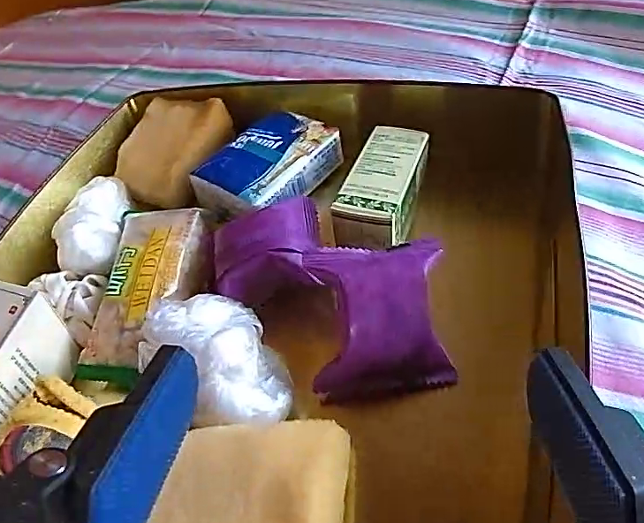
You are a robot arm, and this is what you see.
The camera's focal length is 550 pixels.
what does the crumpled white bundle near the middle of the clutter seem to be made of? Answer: thin plastic
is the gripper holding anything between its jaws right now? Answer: no, nothing's held
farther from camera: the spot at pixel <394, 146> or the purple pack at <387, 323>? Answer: the spot at pixel <394, 146>
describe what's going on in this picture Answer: a gripper with two dark jaws is reaching over an open gold-coloured container full of odds and ends. inside are purple wrapped packs, small boxes, tan blocks and crumpled white bundles, mostly towards the left. the container sits on a colourful striped cloth.
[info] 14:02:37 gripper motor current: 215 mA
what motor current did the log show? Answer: 215 mA
